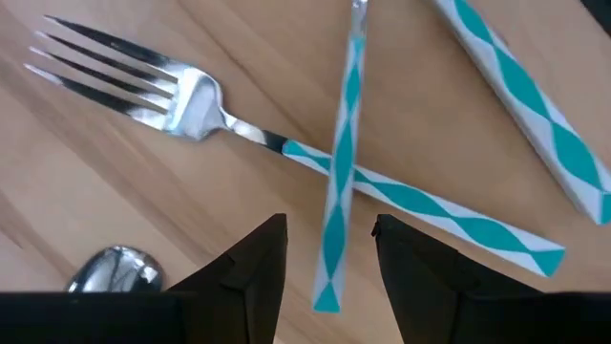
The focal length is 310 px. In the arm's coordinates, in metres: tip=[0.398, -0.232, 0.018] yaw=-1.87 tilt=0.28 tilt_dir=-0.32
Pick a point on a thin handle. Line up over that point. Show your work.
Thin handle: at (336, 204)
Where the gripper would land: (335, 226)
Gap right in the image: about 0.000 m
Gap up in the image: about 0.007 m
Image right, in the arm's axes = (cos(yaw), sin(yaw)) = (cos(-1.87), sin(-1.87)) = (-0.295, -0.956)
Image up, in the arm's axes = (-sin(yaw), cos(yaw)) = (0.956, -0.295)
Move = gap right * image right + gap up * image up = 0.000 * (-0.295, -0.956) + 0.007 * (0.956, -0.295) = (0.007, -0.002) m
Goal = tip + move = (0.398, -0.232) + (0.007, -0.002) = (0.405, -0.234) m
Distance to move = sqrt(0.007^2 + (-0.002)^2) = 0.007 m
Lined up before the move (within 0.02 m)? 0.007 < 0.02, so yes
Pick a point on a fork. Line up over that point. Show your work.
Fork: at (182, 96)
Where the gripper would land: (335, 226)
Gap right in the image: about -0.057 m
Gap up in the image: about 0.048 m
Image right, in the arm's axes = (cos(yaw), sin(yaw)) = (cos(-1.87), sin(-1.87)) = (-0.295, -0.956)
Image up, in the arm's axes = (-sin(yaw), cos(yaw)) = (0.956, -0.295)
Move = gap right * image right + gap up * image up = -0.057 * (-0.295, -0.956) + 0.048 * (0.956, -0.295) = (0.063, 0.040) m
Goal = tip + move = (0.398, -0.232) + (0.063, 0.040) = (0.461, -0.192) m
Distance to move = sqrt(0.063^2 + 0.040^2) = 0.075 m
Lined up before the move (within 0.02 m)? 0.075 >= 0.02, so no
